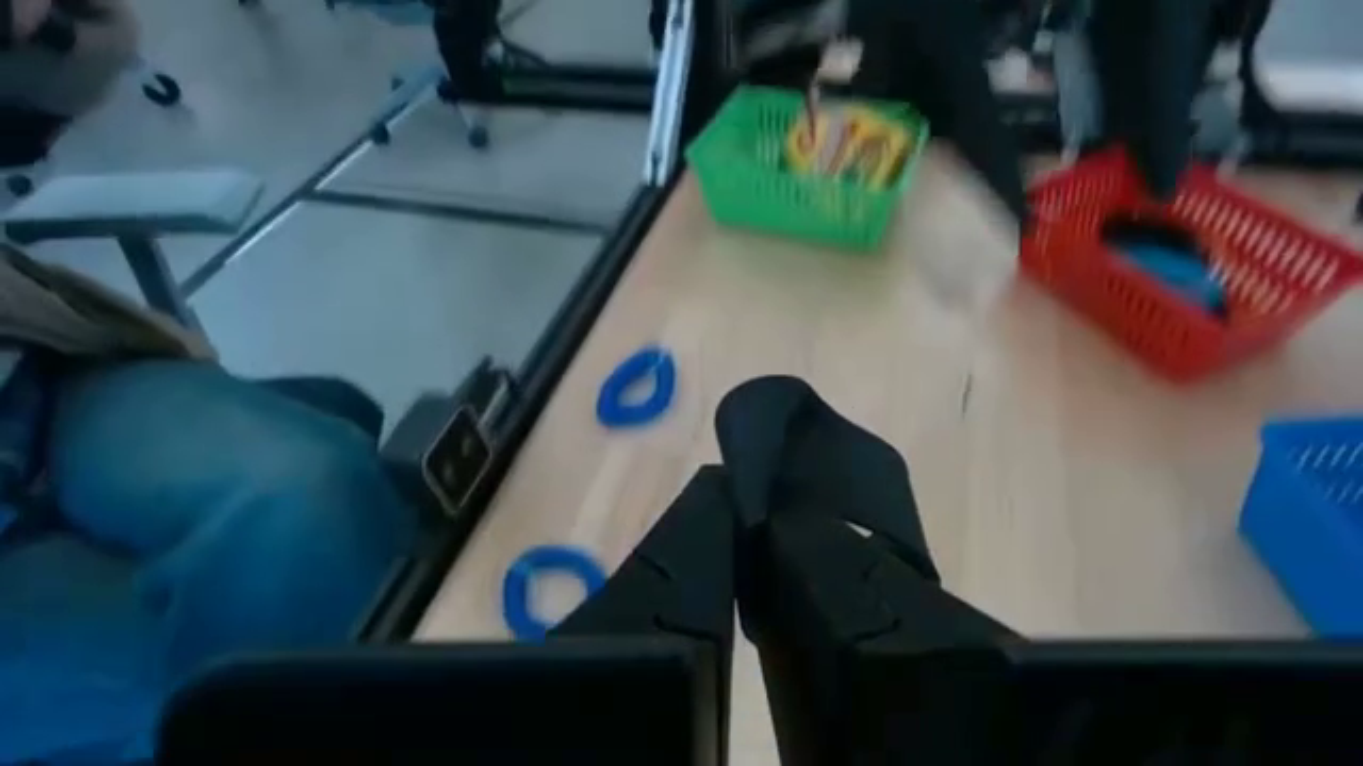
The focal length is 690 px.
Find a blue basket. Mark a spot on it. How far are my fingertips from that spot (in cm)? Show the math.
Where the fingertips would meet: pixel (746, 495), depth: about 10.9 cm
Blue basket: pixel (1304, 503), depth: about 27.2 cm
Ahead = object depth - fingertip depth = 27.2 - 10.9 = 16.3 cm
Right of the fingertips: about 23.8 cm
Down from the fingertips: about 3.2 cm
Straight-line distance = sqrt(ahead^2 + right^2 + down^2) = sqrt(16.3^2 + 23.8^2 + 3.2^2) = 29.0 cm
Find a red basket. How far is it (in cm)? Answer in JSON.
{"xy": [1285, 267], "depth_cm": 39.4}
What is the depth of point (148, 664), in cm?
47.9
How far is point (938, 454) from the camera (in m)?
0.36
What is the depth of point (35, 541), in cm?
56.1
